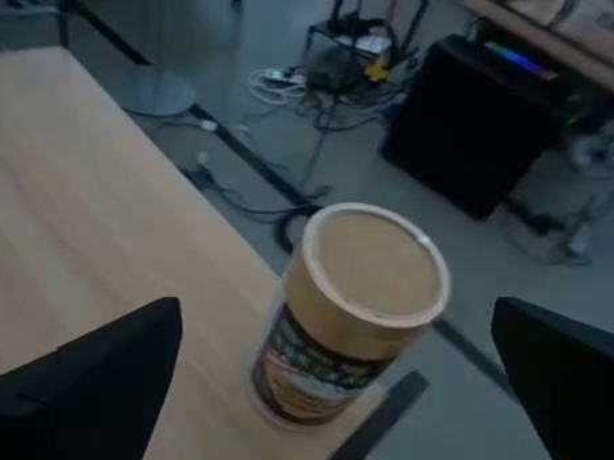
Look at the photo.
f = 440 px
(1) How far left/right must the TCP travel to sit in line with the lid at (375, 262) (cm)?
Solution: 1.8 centimetres right or so.
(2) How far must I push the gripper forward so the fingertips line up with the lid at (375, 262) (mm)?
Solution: The lid at (375, 262): 53 millimetres.
